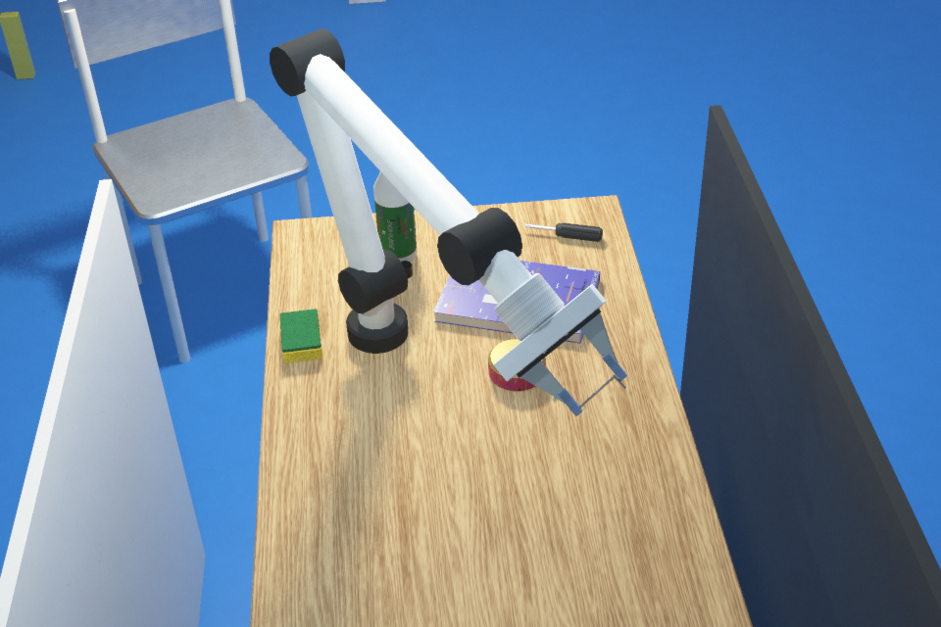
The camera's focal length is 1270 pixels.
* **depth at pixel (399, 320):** 6.4 feet.
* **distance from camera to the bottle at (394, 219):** 6.7 feet.
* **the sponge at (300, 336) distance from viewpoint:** 6.3 feet.
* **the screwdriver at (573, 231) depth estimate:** 7.0 feet.
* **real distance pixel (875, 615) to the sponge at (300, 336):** 3.0 feet.
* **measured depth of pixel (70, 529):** 5.7 feet.
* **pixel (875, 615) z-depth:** 5.1 feet.
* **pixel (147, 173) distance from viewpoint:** 10.2 feet.
